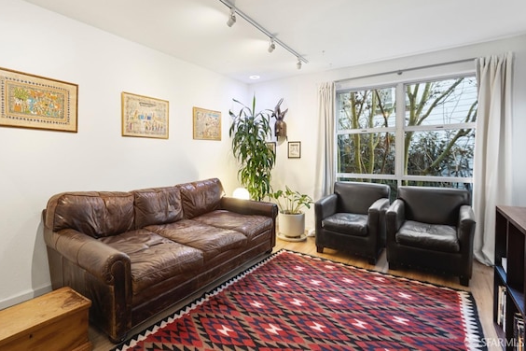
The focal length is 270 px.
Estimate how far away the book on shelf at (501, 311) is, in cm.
192.6
